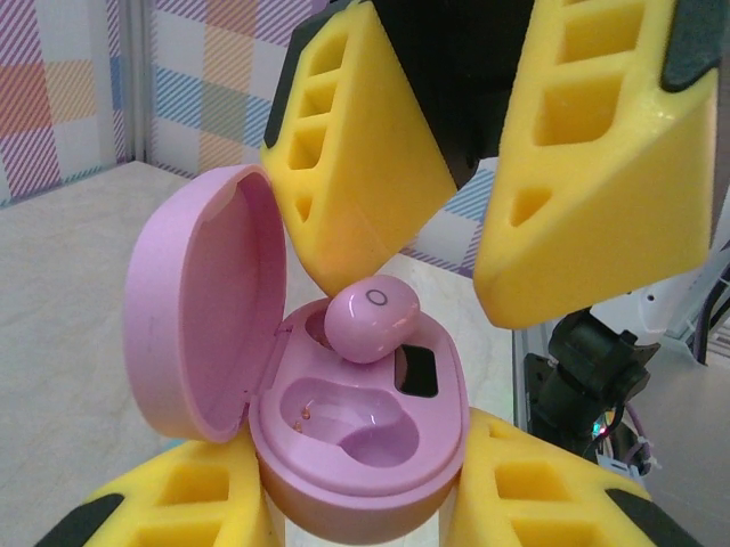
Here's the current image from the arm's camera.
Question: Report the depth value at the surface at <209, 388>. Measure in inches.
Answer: 2.8 in

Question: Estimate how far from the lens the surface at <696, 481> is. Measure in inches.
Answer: 18.8 in

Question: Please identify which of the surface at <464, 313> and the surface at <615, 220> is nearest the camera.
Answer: The surface at <615, 220>

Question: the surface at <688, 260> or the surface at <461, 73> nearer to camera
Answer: The surface at <688, 260>

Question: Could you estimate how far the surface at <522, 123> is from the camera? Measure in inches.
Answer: 2.6 in

